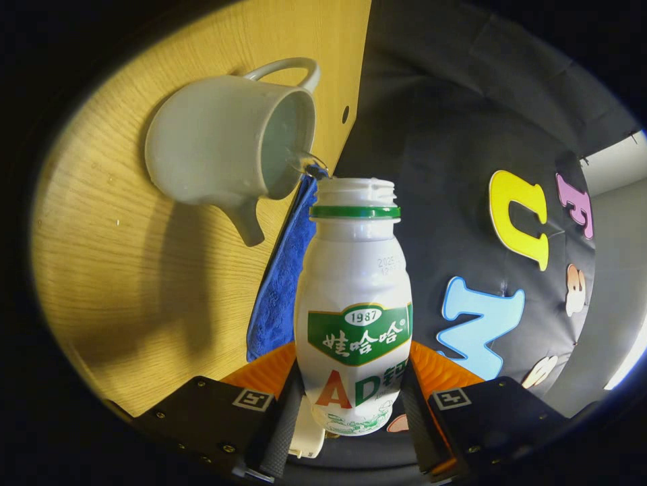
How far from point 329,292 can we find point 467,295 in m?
0.484

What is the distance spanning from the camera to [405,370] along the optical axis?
0.292 feet

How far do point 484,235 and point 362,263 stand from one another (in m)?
0.530

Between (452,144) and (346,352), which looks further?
(452,144)

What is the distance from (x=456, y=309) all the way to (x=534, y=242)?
367 mm

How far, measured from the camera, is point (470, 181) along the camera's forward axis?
46.9 cm

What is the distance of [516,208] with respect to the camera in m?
0.431

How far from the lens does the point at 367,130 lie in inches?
20.85

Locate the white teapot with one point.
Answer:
[215, 145]

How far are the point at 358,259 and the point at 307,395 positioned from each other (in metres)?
0.099

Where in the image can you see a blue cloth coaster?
(282, 277)

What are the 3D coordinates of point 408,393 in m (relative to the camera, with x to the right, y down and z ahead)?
(0.039, 0.087, 0.077)

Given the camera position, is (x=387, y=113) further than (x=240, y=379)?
Yes

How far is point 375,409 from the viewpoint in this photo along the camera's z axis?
8.5 centimetres

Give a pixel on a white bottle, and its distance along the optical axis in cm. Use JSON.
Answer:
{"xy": [353, 304], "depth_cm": 7.2}

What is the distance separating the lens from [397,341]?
0.254 feet

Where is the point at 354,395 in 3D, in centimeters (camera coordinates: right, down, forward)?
(1.2, 8.3, 7.8)

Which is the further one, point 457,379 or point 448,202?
point 448,202

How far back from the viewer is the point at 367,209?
0.249ft

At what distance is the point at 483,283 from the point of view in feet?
1.338
